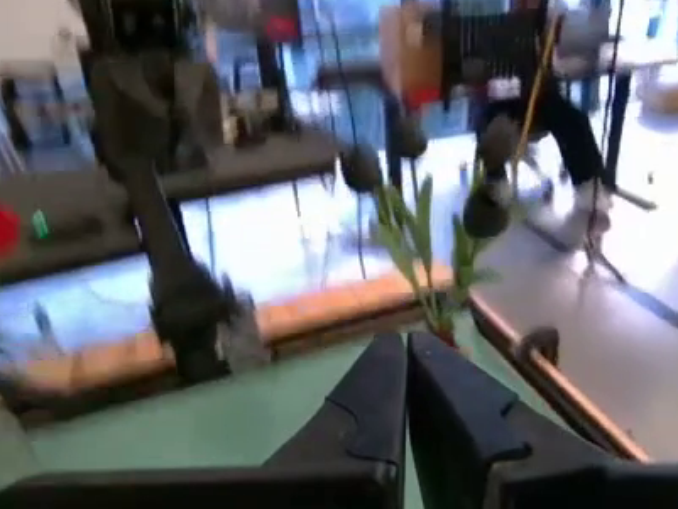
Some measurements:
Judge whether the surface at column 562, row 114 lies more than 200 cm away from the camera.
Yes.

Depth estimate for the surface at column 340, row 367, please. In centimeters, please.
Approx. 69.0 cm.

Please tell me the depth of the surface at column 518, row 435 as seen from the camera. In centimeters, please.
Approx. 6.4 cm.

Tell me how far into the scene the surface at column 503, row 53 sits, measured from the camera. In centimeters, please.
Approx. 232.0 cm.

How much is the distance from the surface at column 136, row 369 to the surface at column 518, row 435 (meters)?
Approx. 0.719 m.

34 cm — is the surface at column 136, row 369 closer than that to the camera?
No.

